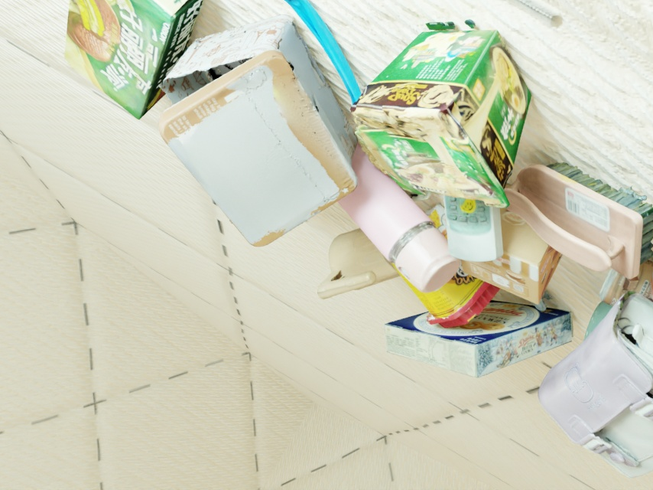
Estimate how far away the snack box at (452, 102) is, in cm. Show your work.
Opposite edges: (440, 22), (440, 195)
Physical size parallel to the image plane ≈ 14.1 cm
Size in the image = 195 − 22 = 173 px
Focal length ≈ 700 px
Distance = focal length × physical size / size in the image = 700 × 14.1 / 173 = 57.1 cm
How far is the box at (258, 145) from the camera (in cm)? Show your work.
Opposite edges: (199, 38), (306, 221)
Physical size parallel to the image plane ≈ 21.0 cm
Size in the image = √((306 − 199)² + (221 − 38)²) = 212 px
Distance = focal length × physical size / size in the image = 700 × 21.0 / 212 = 69.3 cm
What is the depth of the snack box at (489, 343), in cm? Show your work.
Opposite edges: (387, 350), (570, 317)
Physical size parallel to the image plane ≈ 25.0 cm
Size in the image = √((570 − 387)² + (350 − 317)²) = 186 px
Distance = focal length × physical size / size in the image = 700 × 25.0 / 186 = 94.1 cm
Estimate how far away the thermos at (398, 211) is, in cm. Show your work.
Opposite edges: (351, 159), (456, 271)
Physical size parallel to the image plane ≈ 17.5 cm
Size in the image = √((456 − 351)² + (271 − 159)²) = 154 px
Distance = focal length × physical size / size in the image = 700 × 17.5 / 154 = 79.5 cm
